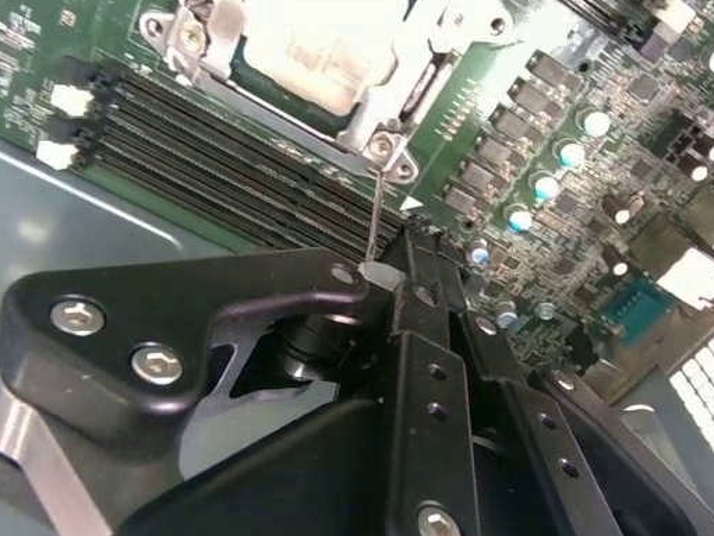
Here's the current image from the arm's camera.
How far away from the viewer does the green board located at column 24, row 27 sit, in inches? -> It's 7 in away.
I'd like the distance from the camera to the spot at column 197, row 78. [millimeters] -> 186 mm from the camera.
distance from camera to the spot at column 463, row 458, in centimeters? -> Looks like 7 cm.
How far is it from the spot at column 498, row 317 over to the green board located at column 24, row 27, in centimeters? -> roughly 19 cm
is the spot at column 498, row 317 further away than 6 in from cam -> Yes.
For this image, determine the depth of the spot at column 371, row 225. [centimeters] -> Maybe 21 cm.
